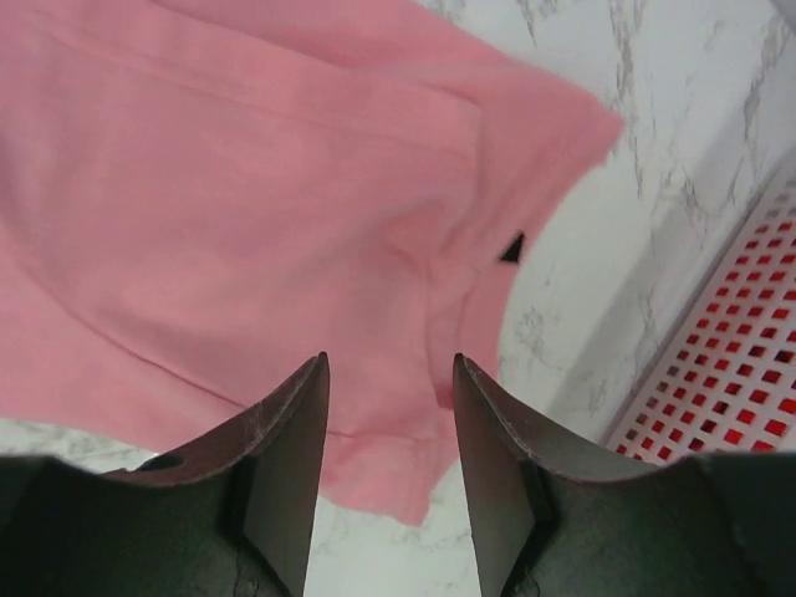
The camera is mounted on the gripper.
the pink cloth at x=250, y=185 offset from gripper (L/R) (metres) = left 0.06
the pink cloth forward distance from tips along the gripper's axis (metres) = 0.08
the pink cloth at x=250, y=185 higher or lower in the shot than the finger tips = higher
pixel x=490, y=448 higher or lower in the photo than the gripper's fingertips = lower
